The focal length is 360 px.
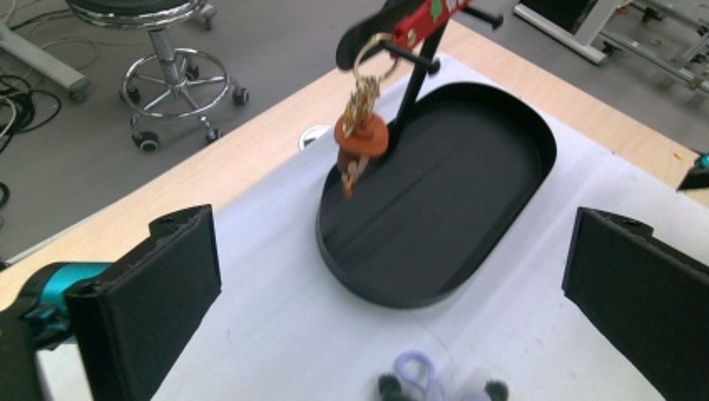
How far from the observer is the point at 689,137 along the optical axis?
147.6 cm

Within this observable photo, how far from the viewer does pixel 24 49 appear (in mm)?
1200

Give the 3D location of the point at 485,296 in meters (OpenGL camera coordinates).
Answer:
(0.113, -0.083, -0.312)

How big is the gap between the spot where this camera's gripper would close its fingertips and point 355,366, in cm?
19.5

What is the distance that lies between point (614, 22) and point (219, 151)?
2329mm

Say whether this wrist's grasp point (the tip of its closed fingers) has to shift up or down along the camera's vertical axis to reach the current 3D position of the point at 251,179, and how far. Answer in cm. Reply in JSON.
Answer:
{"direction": "up", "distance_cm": 2.9}

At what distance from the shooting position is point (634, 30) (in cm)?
188.5

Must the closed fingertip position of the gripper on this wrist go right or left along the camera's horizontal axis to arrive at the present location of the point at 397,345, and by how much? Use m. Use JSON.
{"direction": "right", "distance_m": 0.023}

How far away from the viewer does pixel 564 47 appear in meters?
1.748

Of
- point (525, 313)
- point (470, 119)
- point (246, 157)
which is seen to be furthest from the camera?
point (470, 119)

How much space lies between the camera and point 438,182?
0.372 m

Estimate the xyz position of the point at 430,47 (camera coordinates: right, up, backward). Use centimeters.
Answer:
(5.8, 11.7, -27.5)

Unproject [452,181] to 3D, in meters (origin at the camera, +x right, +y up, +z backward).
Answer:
(0.101, 0.020, -0.376)

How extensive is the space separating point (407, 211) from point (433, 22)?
185mm

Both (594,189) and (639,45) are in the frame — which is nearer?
(594,189)

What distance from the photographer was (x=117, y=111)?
1205 mm

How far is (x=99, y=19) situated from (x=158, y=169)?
1.431 ft

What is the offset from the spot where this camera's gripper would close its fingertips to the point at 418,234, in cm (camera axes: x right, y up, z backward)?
(5.0, -2.4, -22.3)

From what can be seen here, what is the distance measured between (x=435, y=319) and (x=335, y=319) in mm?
82

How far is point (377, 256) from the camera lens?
32.0cm

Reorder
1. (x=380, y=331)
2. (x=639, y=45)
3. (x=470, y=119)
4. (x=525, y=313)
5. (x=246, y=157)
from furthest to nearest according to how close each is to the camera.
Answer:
1. (x=639, y=45)
2. (x=470, y=119)
3. (x=246, y=157)
4. (x=525, y=313)
5. (x=380, y=331)

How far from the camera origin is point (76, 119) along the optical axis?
1165 millimetres

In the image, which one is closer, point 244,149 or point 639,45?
point 244,149

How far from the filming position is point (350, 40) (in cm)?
17.7

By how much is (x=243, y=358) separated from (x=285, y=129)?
249mm

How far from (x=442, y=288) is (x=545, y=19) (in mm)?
1999

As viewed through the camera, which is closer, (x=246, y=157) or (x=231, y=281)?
(x=231, y=281)
